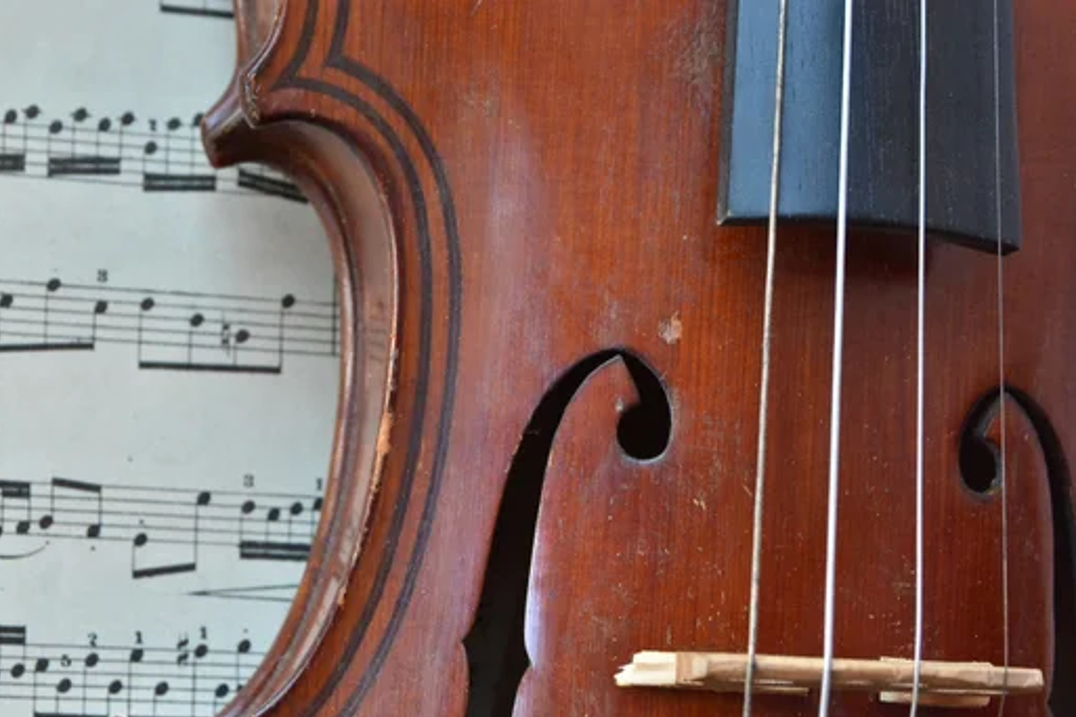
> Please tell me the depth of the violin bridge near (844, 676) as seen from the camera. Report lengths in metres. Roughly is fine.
Roughly 0.23 m.
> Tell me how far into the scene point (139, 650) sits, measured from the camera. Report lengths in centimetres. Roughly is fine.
Close to 29 cm.
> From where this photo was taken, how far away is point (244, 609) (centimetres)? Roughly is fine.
The depth is 29 cm.
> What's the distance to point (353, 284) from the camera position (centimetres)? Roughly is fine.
Estimated at 25 cm.
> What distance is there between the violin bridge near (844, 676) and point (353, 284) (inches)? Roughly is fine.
roughly 3 in
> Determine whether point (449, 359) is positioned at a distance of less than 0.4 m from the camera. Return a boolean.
true
